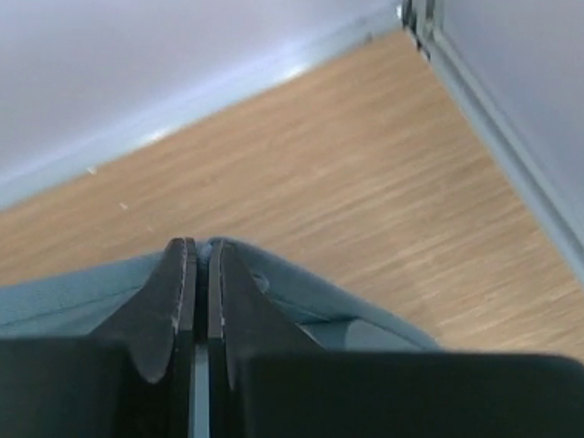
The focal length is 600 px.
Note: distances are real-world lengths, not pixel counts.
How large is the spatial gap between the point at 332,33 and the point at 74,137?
27.7 centimetres

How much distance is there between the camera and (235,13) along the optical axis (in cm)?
52.9

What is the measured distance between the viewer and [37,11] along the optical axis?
0.44 meters

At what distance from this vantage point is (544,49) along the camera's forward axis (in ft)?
1.50

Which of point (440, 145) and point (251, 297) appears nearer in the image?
point (251, 297)

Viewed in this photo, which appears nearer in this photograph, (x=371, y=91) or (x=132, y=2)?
(x=132, y=2)

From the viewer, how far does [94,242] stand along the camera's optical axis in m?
0.54

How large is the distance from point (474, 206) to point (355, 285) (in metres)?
0.12

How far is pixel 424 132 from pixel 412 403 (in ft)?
1.71

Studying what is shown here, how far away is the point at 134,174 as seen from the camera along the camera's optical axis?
1.845ft

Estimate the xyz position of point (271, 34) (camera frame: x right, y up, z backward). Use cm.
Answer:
(-2.0, 17.8, -57.2)

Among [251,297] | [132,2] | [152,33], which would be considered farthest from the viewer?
[152,33]

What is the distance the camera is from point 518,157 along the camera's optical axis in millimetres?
528

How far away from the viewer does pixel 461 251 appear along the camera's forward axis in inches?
19.50

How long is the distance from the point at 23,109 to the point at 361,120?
30.7 cm

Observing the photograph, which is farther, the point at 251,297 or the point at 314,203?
the point at 314,203

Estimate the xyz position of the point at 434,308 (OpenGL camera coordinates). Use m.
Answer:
(0.107, -0.068, -0.482)

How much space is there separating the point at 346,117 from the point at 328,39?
94 mm

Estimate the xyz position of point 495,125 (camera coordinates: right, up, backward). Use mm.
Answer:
(176, 83, -546)

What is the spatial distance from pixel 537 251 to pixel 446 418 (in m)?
0.49

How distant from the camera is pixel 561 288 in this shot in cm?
47.6

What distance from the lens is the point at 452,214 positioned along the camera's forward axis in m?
0.51

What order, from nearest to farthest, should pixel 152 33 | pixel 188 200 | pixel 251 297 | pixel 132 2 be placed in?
pixel 251 297 → pixel 132 2 → pixel 152 33 → pixel 188 200
